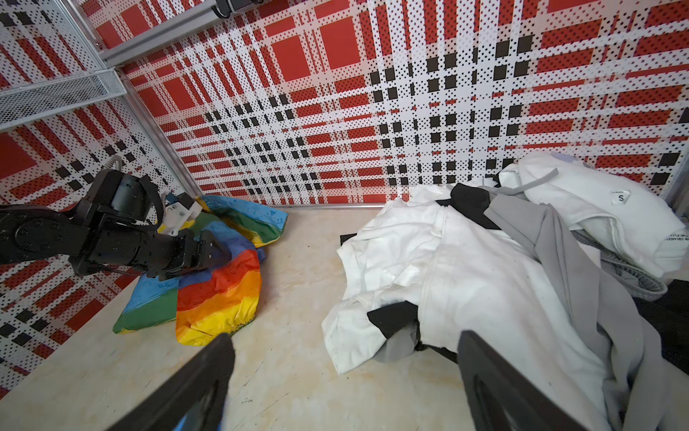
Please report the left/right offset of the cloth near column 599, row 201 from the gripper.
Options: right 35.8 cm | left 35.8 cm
right 35.8 cm
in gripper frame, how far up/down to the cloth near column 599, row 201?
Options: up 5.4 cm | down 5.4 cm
down 5.4 cm
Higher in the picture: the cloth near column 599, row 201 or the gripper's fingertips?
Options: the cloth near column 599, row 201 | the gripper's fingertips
the cloth near column 599, row 201
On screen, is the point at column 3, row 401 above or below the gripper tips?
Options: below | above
below
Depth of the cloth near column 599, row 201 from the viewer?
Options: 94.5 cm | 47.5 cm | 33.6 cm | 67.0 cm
33.6 cm
